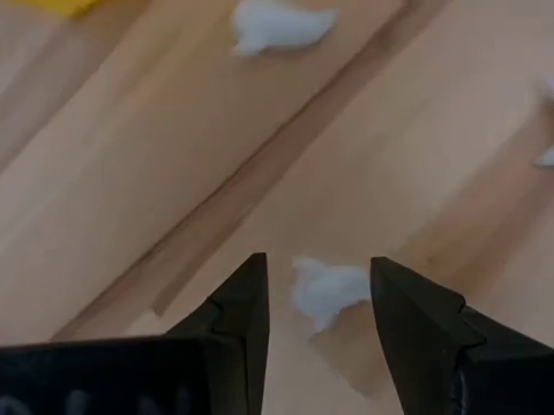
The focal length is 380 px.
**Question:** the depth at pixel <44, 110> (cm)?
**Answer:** 12.7 centimeters

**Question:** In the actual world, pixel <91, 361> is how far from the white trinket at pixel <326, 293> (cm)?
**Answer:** 9.2 centimeters

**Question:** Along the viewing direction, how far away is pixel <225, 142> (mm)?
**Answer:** 122 millimeters

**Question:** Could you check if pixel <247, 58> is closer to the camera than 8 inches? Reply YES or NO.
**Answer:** YES

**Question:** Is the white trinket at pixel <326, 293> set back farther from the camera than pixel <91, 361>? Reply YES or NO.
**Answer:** YES

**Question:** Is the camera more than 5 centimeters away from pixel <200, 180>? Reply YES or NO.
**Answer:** YES

